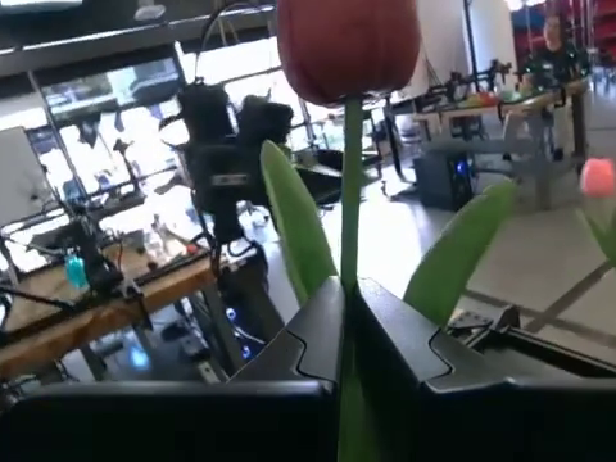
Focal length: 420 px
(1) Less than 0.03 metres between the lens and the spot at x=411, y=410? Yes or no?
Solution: No.
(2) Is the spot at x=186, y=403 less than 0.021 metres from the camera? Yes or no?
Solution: No.
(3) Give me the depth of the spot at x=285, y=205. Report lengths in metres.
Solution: 0.13 metres.
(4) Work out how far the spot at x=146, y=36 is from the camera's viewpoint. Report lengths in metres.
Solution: 4.27 metres.
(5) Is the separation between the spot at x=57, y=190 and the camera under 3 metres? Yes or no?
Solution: No.
